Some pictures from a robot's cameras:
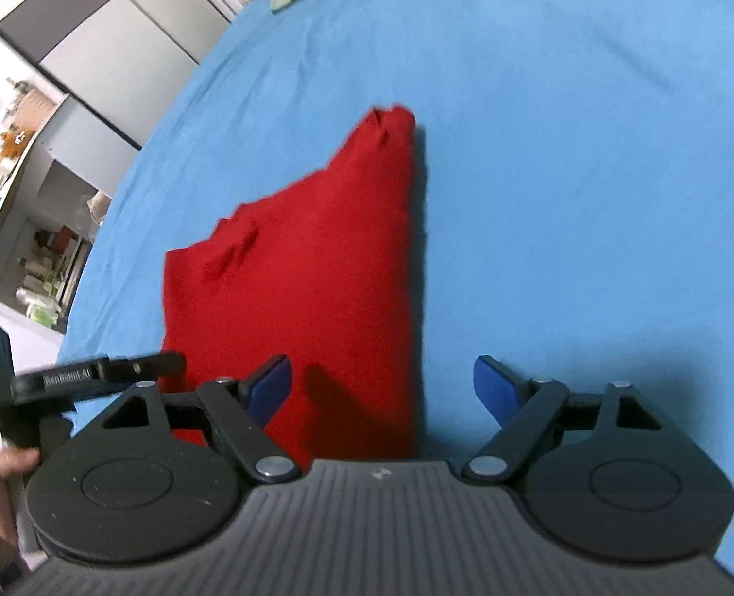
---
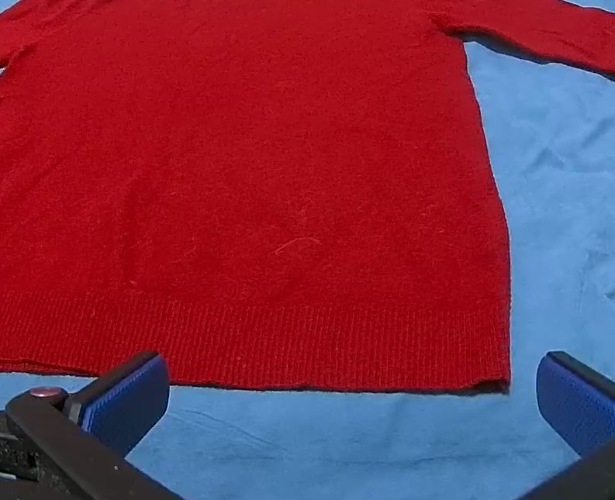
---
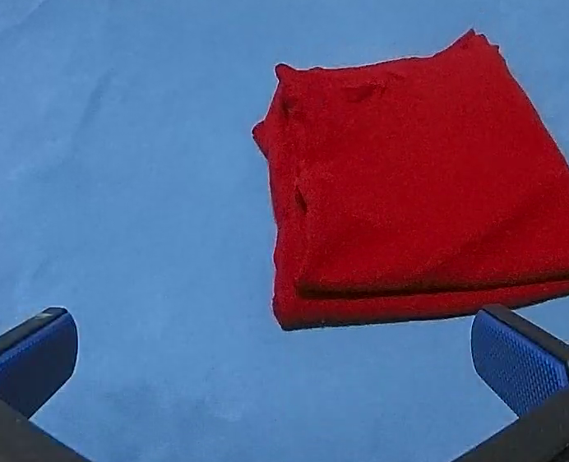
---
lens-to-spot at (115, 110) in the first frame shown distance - 74.9 cm
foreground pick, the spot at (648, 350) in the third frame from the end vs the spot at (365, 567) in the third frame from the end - the spot at (365, 567) in the third frame from the end
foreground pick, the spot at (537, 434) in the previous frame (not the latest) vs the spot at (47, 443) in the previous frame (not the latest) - the spot at (47, 443) in the previous frame (not the latest)
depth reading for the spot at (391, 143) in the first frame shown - 20.0 cm
